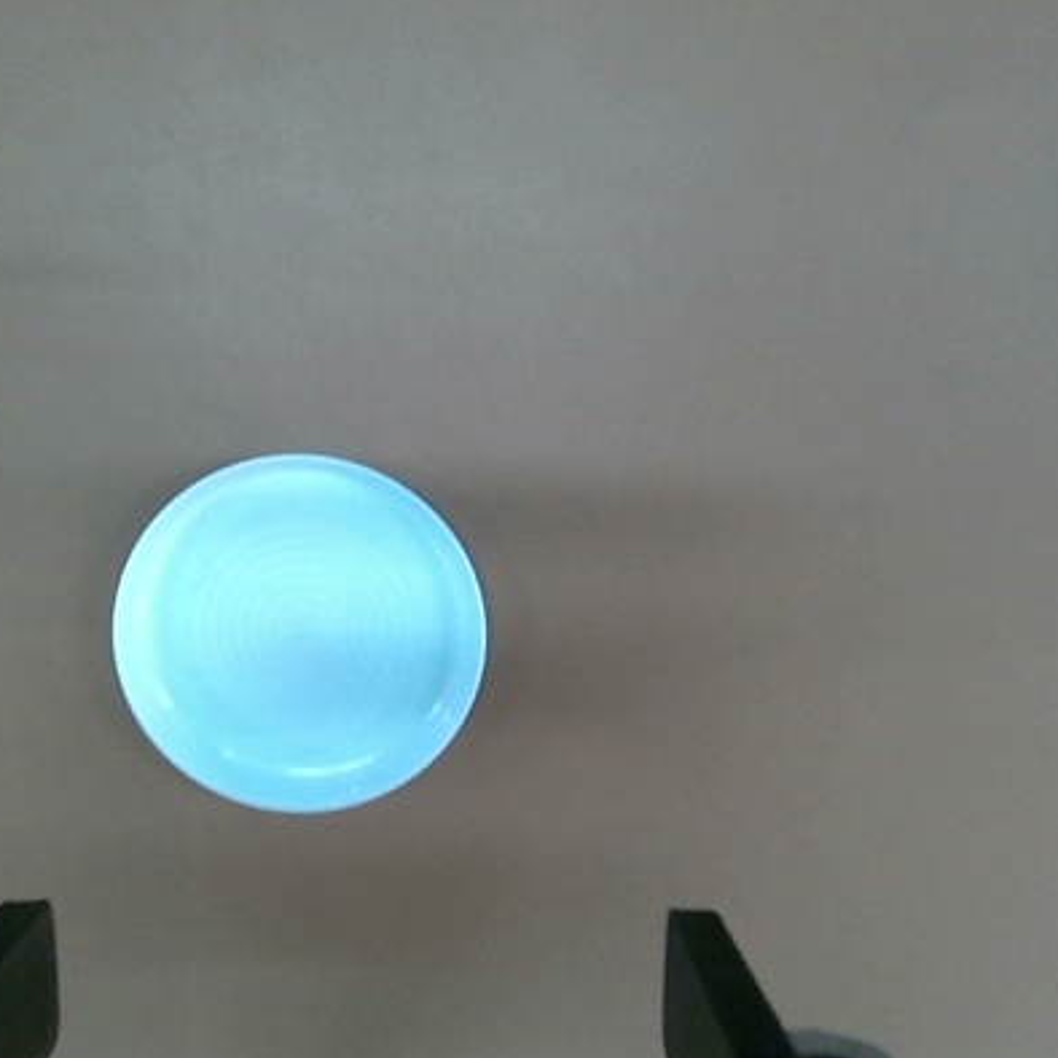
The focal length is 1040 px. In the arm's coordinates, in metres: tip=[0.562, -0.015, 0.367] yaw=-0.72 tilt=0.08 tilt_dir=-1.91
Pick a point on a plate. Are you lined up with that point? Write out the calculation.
Plate: pixel (299, 632)
Spot straight below the gripper: (389, 538)
Offset right in the image ~ -0.046 m
Offset up in the image ~ -0.049 m
Image right, in the arm's axes = (cos(yaw), sin(yaw)) = (cos(-0.72), sin(-0.72)) = (0.752, -0.659)
Image up, in the arm's axes = (-sin(yaw), cos(yaw)) = (0.659, 0.752)
Move = offset right * image right + offset up * image up = -0.046 * (0.752, -0.659) + (-0.049) * (0.659, 0.752) = (-0.067, -0.007) m
Target = tip + move = (0.562, -0.015) + (-0.067, -0.007) = (0.495, -0.022) m
Distance to move = sqrt((-0.067)**2 + (-0.007)**2) = 0.067 m
Lined up (within 0.02 m)? 0.067 >= 0.02, so no
